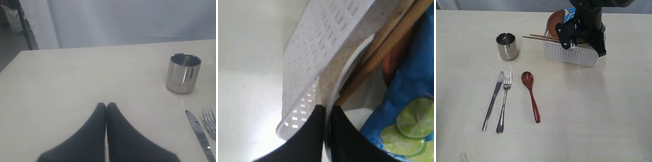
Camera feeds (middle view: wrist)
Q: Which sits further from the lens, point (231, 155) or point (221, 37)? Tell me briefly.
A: Seen from the camera, of point (221, 37) and point (231, 155) the further one is point (231, 155).
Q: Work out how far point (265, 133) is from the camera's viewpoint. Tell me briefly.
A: The z-distance from the camera to point (265, 133) is 29.5 centimeters.
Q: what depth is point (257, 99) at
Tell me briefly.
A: The camera sees point (257, 99) at a depth of 23.2 centimeters.
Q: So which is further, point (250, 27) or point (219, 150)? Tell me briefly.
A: Comparing point (250, 27) with point (219, 150), the object at greater depth is point (219, 150).
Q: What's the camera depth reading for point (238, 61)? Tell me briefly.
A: Along the camera's viewing axis, point (238, 61) is 18.4 centimeters out.
